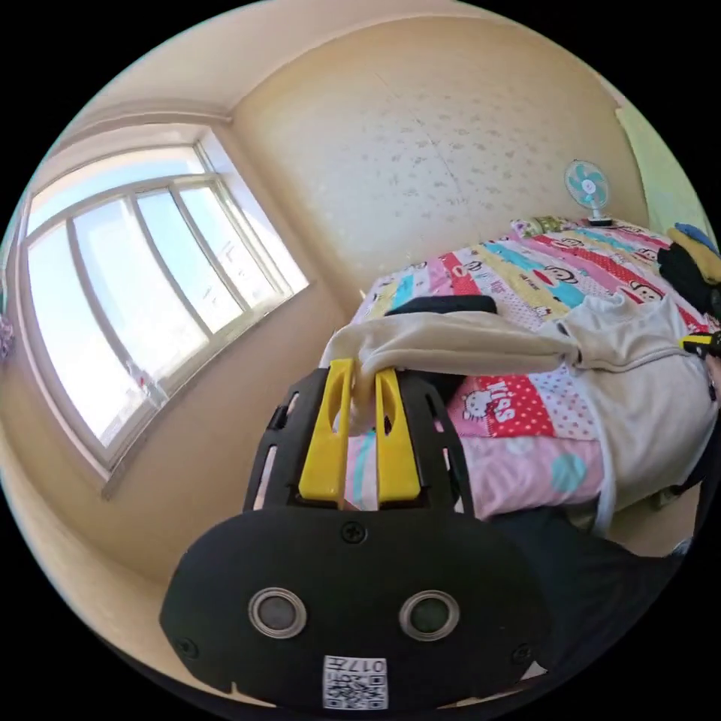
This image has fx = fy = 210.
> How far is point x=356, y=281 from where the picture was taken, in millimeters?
around 2144 millimeters
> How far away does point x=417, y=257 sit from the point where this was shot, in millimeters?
around 1829 millimeters
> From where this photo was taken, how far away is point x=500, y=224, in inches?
around 55.3 inches
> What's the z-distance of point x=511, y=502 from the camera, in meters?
around 0.281 meters
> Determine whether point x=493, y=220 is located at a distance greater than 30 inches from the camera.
yes
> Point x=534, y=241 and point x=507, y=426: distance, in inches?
around 63.6 inches
